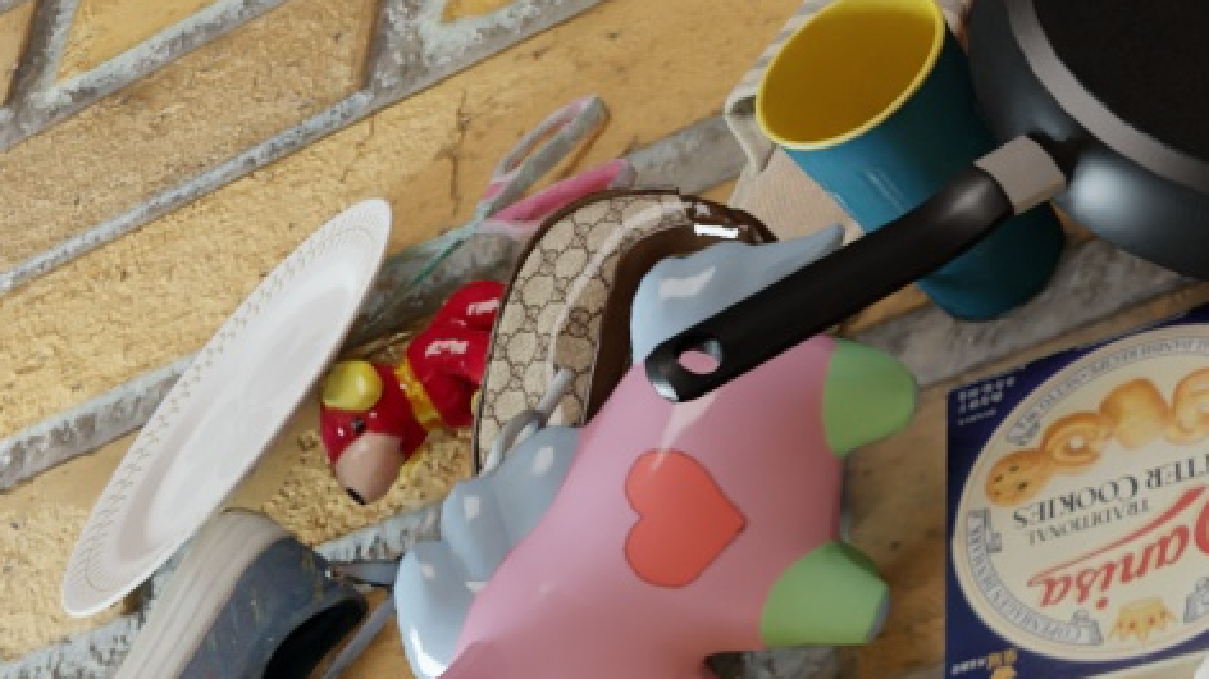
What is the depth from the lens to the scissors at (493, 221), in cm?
111.0
